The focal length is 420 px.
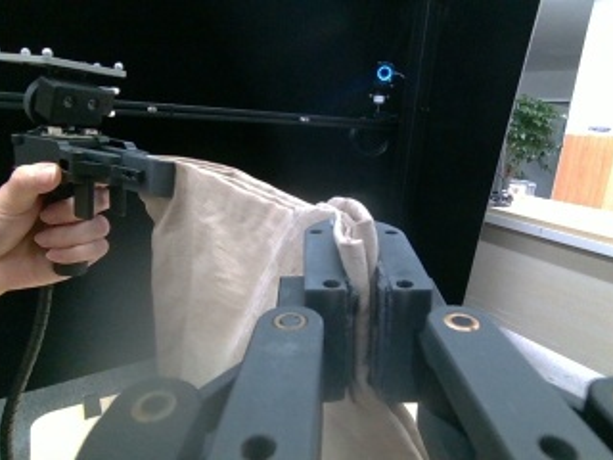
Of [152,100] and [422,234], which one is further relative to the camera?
[422,234]

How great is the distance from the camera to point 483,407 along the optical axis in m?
0.05

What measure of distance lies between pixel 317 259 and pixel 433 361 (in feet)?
0.11

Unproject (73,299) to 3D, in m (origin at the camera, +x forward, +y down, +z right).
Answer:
(1.406, 0.235, -0.782)

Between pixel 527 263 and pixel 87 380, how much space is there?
68.99 inches

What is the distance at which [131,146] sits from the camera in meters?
0.32

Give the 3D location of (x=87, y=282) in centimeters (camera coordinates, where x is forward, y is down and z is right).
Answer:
(141.3, 17.8, -74.1)

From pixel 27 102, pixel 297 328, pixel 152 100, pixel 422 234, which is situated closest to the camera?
pixel 297 328

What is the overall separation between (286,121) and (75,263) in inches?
48.15

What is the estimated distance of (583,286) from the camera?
147.8 centimetres

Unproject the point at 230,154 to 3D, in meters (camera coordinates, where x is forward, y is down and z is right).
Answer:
(1.428, -0.259, -0.258)

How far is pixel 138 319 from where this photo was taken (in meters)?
1.53

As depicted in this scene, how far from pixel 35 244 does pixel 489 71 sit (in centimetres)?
140.6

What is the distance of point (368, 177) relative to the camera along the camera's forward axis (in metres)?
1.72

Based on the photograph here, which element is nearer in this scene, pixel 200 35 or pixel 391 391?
pixel 391 391

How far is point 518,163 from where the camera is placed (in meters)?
4.50

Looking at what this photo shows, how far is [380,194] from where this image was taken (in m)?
1.76

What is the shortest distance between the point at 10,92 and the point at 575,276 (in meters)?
1.88

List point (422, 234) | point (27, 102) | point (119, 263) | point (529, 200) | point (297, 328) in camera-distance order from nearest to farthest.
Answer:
1. point (297, 328)
2. point (27, 102)
3. point (119, 263)
4. point (422, 234)
5. point (529, 200)

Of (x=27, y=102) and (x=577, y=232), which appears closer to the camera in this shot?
(x=27, y=102)

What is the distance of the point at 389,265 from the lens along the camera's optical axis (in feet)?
0.28

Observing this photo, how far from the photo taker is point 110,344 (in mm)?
1505

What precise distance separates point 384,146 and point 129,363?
1300mm
